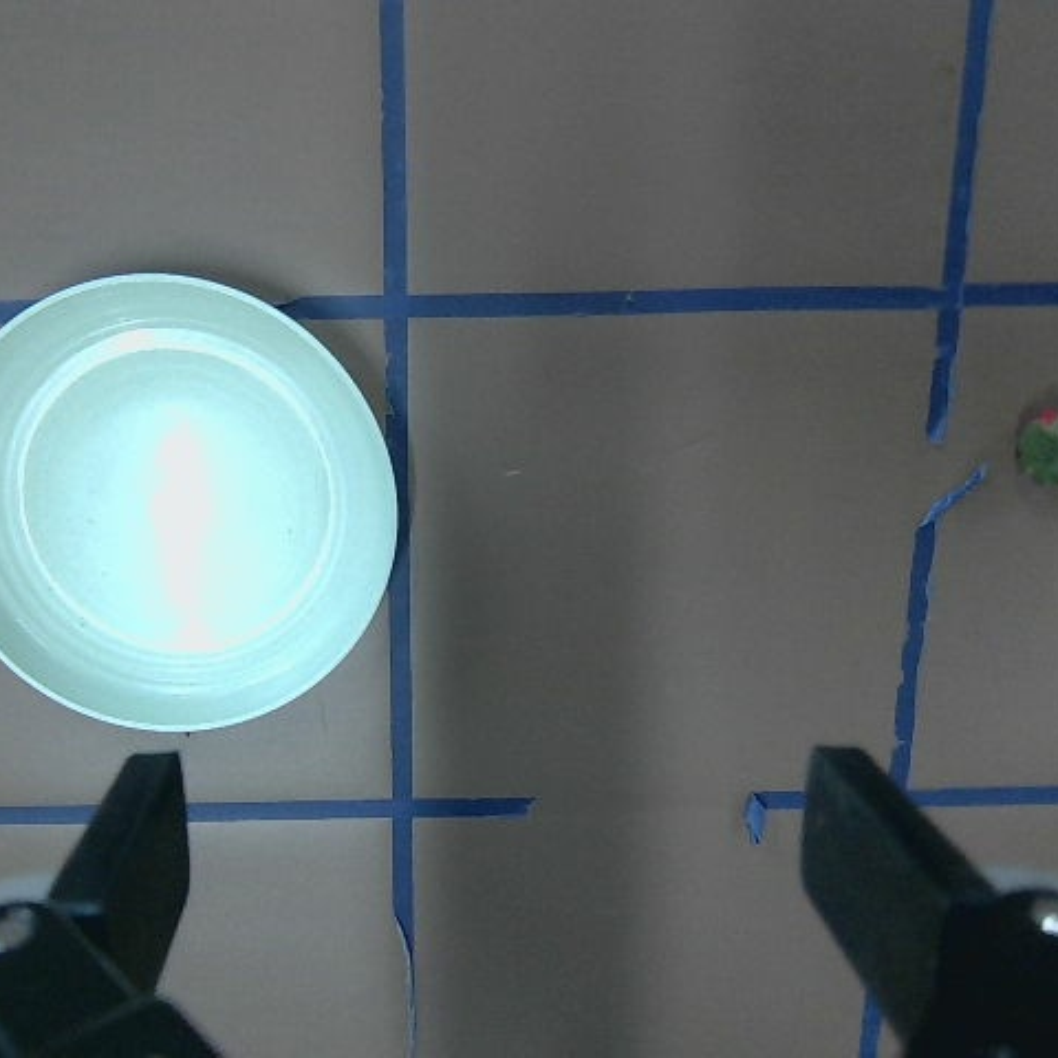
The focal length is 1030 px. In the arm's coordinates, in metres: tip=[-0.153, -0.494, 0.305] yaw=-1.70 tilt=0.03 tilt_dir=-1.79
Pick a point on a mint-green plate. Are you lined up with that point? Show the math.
Mint-green plate: pixel (164, 501)
Going straight down, the gripper lands at: (443, 470)
Error right in the picture ≈ -0.123 m
Error up in the picture ≈ -0.011 m
Picture right, in the arm's axes = (cos(yaw), sin(yaw)) = (cos(-1.70), sin(-1.70)) = (-0.129, -0.992)
Picture up, in the arm's axes = (-sin(yaw), cos(yaw)) = (0.992, -0.129)
Move = error right × picture right + error up × picture up = -0.123 × (-0.129, -0.992) + (-0.011) × (0.992, -0.129) = (0.005, 0.123) m
New position = tip + move = (-0.153, -0.494) + (0.005, 0.123) = (-0.148, -0.371) m
Distance to move = √(0.005² + 0.123²) = 0.123 m
Lined up (within 0.02 m)? 0.123 ≥ 0.02, so no
